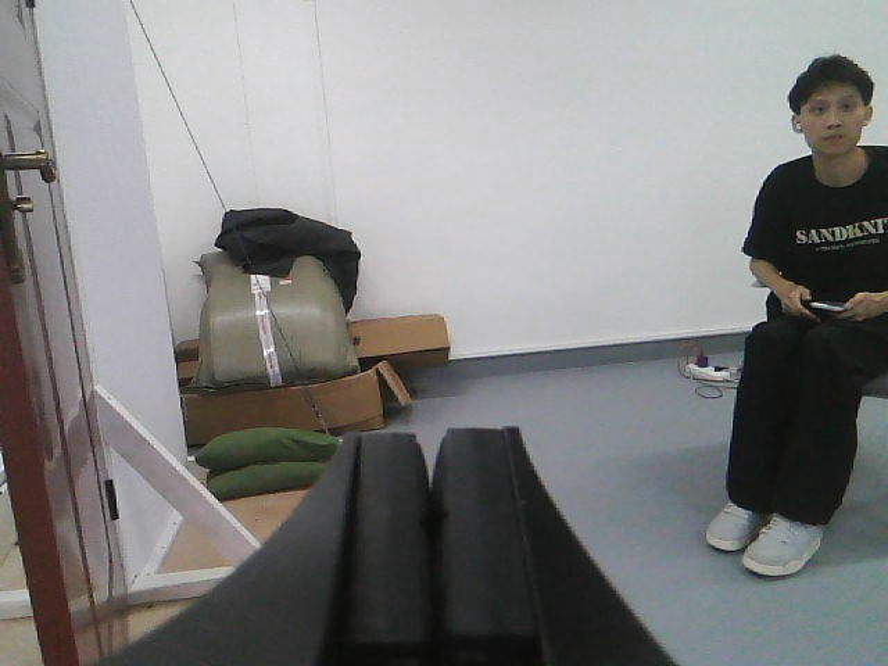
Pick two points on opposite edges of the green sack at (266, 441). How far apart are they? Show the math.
Real size ≈ 11.4 cm
Endpoints: (265, 428), (268, 463)
Size in pixels = √((268 − 265)² + (463 − 428)²) = 35 px
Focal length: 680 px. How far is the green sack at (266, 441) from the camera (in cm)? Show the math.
Distance = focal length × real size ÷ size in pixels = 680 × 11.4 ÷ 35 = 221.5 cm
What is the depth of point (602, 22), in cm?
313.9
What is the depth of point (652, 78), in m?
3.212
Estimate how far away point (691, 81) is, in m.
3.235
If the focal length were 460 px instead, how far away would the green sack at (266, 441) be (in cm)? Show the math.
Distance = focal length × real size ÷ size in pixels = 460 × 11.4 ÷ 35 = 149.8 cm
